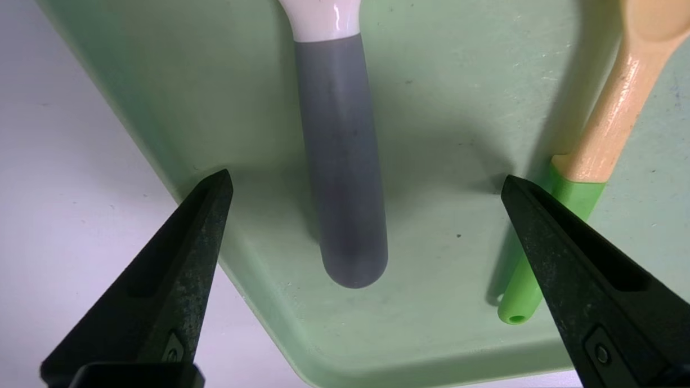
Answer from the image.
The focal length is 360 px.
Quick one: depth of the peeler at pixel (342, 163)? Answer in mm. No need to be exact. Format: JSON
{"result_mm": 106}
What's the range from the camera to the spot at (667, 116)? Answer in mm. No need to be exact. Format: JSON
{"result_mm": 114}
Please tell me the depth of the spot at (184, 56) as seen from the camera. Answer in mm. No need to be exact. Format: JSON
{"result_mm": 107}
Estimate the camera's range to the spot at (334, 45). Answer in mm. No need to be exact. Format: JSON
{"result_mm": 91}
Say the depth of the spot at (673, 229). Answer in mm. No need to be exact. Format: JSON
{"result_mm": 138}
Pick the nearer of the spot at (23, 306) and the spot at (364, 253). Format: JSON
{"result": "spot at (364, 253)"}
